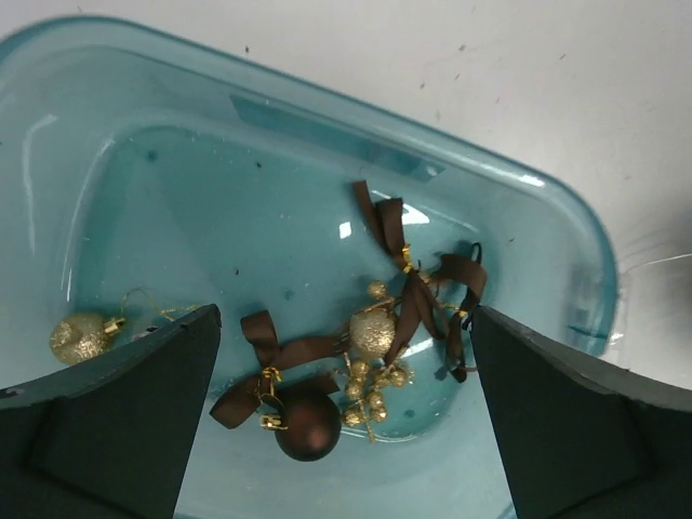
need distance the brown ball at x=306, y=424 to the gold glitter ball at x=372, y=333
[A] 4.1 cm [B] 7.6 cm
[B] 7.6 cm
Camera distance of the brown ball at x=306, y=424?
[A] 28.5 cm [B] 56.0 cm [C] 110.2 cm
[A] 28.5 cm
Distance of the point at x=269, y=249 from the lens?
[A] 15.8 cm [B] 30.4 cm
[B] 30.4 cm
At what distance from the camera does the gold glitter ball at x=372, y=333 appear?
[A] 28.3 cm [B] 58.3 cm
[A] 28.3 cm
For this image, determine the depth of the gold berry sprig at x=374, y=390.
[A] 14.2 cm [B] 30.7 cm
[B] 30.7 cm
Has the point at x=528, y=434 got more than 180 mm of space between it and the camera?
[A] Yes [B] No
[B] No
